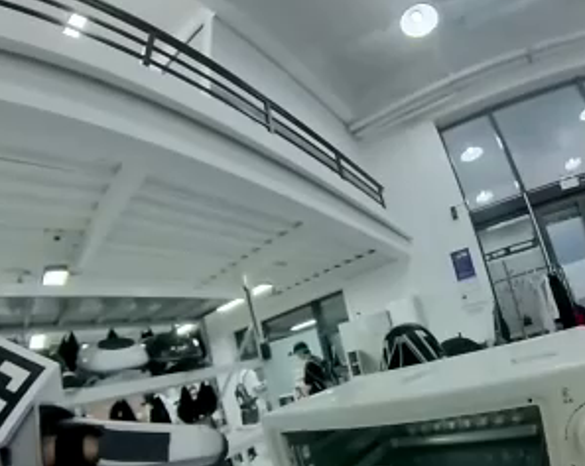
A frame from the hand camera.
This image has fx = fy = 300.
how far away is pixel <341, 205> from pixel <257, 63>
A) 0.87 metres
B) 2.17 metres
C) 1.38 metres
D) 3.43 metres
B)
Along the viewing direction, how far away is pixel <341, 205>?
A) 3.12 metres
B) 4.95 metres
A)
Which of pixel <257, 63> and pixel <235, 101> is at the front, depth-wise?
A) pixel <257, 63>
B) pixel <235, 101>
B)
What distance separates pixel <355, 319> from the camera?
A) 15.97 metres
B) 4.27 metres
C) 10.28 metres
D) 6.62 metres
B)
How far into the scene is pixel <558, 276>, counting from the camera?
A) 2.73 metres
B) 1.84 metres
A)
